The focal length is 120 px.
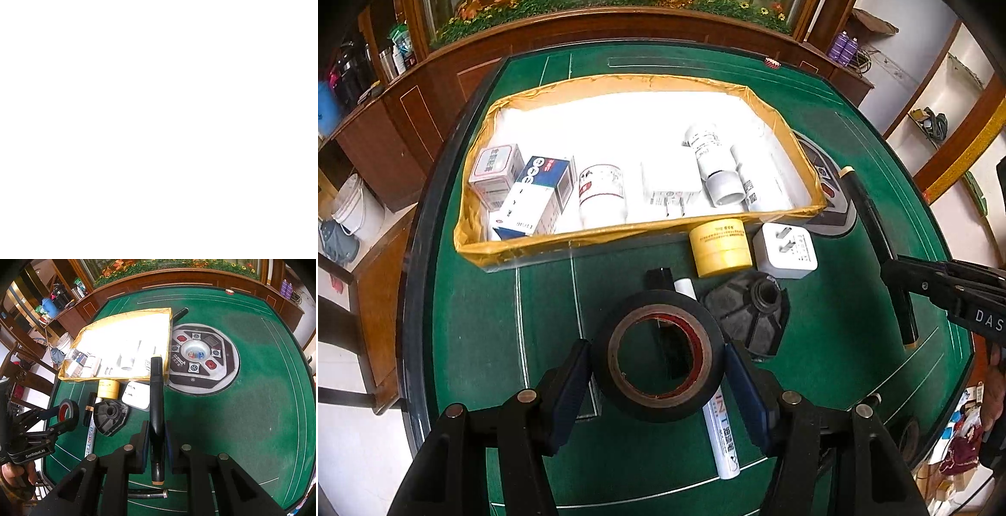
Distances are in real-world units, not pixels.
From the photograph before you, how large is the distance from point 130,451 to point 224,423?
16.1 centimetres

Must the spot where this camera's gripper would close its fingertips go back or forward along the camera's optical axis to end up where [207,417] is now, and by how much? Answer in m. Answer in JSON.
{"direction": "forward", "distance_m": 0.051}

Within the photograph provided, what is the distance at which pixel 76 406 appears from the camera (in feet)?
0.581

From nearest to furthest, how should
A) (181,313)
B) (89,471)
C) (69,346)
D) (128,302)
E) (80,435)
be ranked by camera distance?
(89,471) → (80,435) → (181,313) → (128,302) → (69,346)

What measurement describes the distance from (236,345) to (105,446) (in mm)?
342

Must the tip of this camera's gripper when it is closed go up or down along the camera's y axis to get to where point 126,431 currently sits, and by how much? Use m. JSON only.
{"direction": "down", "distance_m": 0.032}

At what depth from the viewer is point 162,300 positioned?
13.70 inches

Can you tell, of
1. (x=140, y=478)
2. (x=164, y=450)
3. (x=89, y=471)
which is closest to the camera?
(x=89, y=471)

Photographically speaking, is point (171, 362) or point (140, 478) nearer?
point (140, 478)

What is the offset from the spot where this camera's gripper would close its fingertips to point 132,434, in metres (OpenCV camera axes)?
(-0.043, 0.035, 0.066)

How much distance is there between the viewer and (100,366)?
0.262 meters

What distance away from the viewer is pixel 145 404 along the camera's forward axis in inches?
7.29

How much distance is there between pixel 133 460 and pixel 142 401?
124 millimetres

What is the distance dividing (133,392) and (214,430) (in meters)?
0.146

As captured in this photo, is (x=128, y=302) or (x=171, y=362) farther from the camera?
(x=128, y=302)

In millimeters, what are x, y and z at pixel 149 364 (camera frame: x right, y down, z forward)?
(-14, -46, 204)

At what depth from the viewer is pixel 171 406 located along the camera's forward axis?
0.200 m

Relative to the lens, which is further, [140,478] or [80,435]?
[80,435]

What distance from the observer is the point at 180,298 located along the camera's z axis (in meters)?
0.333

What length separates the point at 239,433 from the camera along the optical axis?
158 millimetres

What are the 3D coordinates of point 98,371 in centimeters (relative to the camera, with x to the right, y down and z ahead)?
(-13.9, -4.8, 25.9)

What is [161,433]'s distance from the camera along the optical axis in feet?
0.370

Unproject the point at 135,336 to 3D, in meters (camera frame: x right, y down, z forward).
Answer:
(-0.054, -0.135, 0.268)

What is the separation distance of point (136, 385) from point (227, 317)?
31.6 cm

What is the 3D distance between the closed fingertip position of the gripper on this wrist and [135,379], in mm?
94

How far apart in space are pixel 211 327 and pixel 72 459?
1.508ft

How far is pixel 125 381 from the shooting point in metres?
0.211
